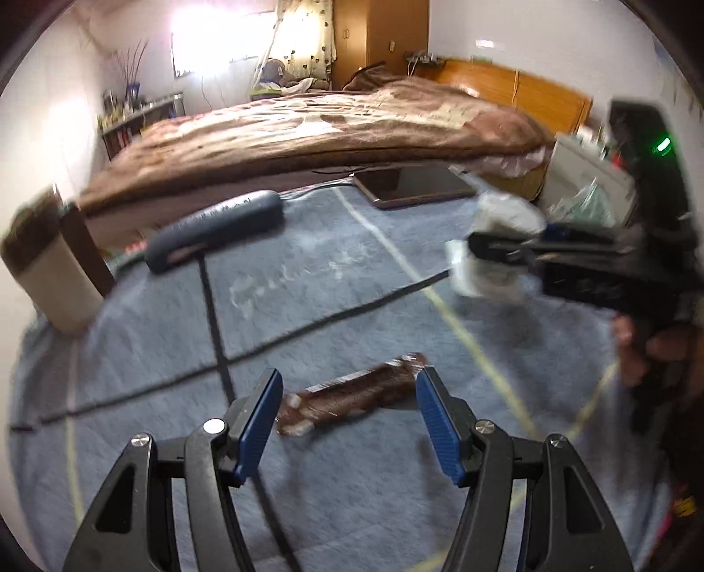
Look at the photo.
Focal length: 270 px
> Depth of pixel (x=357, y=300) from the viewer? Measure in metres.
Approximately 0.196 metres.
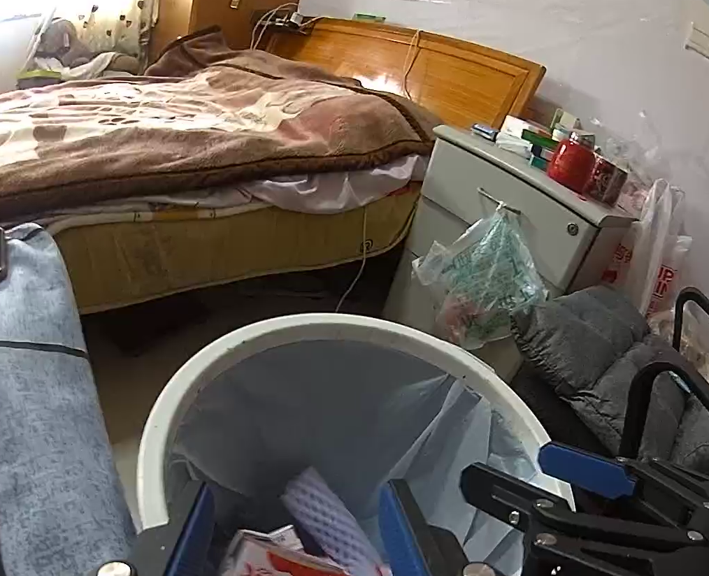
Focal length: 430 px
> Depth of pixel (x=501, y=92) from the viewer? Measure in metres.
Approximately 1.113 metres.
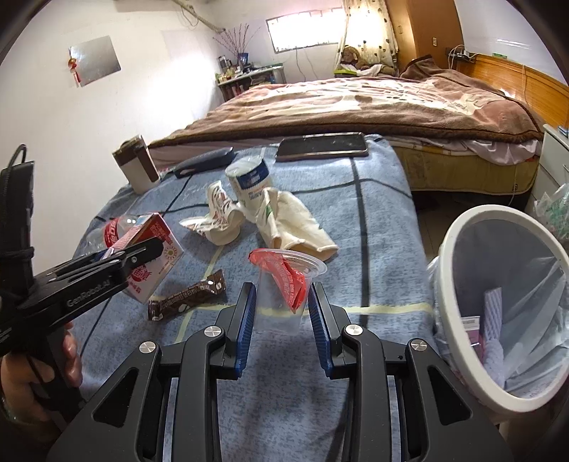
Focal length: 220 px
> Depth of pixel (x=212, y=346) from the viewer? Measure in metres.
Approximately 0.070 metres.
